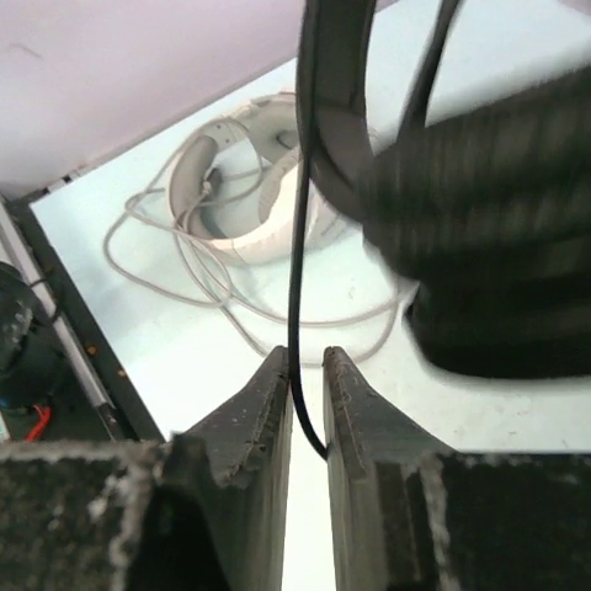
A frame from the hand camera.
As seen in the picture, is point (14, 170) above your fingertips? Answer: Yes.
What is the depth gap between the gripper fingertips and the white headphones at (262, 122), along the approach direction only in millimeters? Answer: About 383 mm along the axis.
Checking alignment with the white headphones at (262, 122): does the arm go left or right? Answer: Easy: left.
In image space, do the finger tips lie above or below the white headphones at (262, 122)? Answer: In the photo, the finger tips are below the white headphones at (262, 122).
